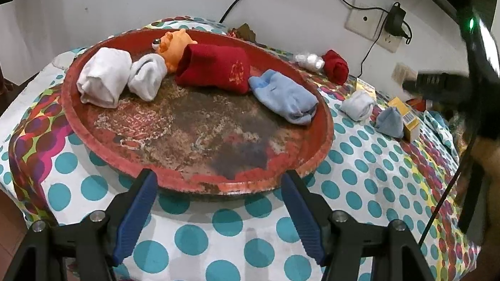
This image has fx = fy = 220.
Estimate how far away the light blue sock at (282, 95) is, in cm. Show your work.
Physical size ≈ 10.0 cm
Edge pixels: (253, 76), (313, 115)
Size in pixels = sqrt((313 - 253)^2 + (115 - 76)^2) = 72 px
Depth = focal length * physical size / size in pixels = 220 * 10.0 / 72 = 30.6 cm
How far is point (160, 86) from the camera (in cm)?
29.0
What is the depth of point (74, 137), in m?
0.189
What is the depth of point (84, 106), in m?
0.222
